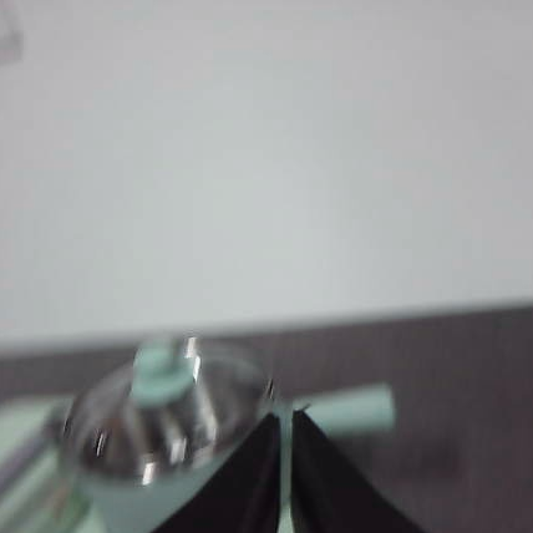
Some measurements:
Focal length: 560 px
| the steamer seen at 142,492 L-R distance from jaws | 3.4 in to the left. |
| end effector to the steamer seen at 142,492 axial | 7.0 in. |
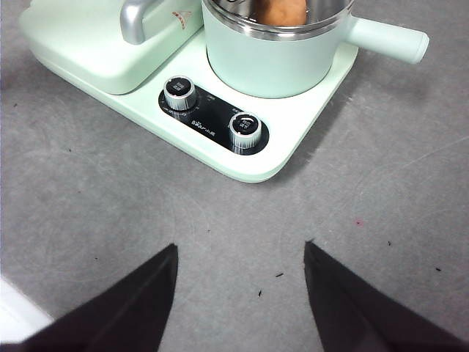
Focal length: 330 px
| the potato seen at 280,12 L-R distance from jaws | 1.5 in to the right. |
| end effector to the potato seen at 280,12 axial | 10.2 in. |
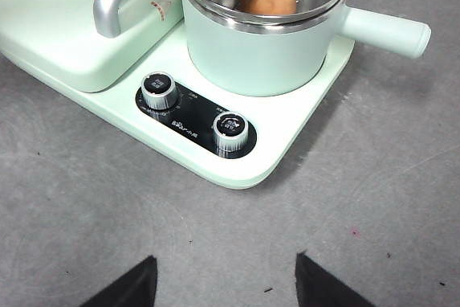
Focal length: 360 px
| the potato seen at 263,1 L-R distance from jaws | 1.3 in to the right. |
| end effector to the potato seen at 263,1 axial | 10.3 in. |
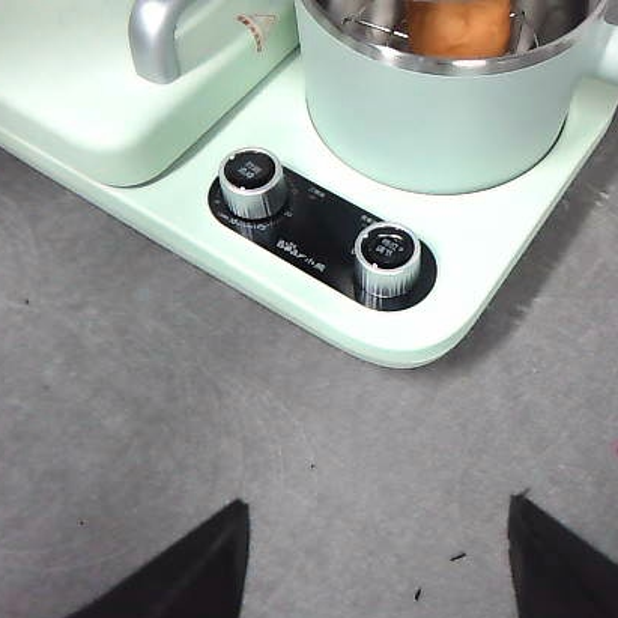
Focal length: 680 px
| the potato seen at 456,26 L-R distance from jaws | 1.5 in to the right. |
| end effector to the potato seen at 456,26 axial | 10.1 in. |
